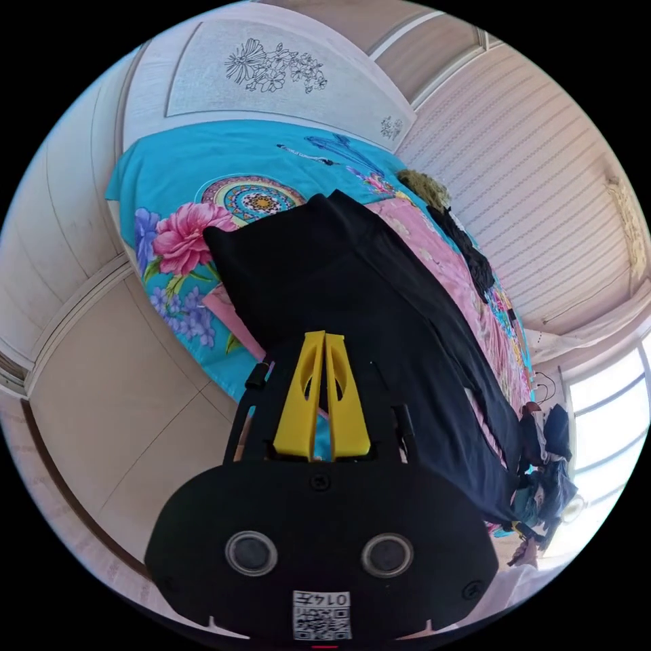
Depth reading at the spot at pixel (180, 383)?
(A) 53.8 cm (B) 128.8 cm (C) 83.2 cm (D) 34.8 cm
A
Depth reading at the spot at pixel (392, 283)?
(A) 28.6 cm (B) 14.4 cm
A
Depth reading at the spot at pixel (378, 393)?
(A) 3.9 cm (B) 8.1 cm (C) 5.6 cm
B
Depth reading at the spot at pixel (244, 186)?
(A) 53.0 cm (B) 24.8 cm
B
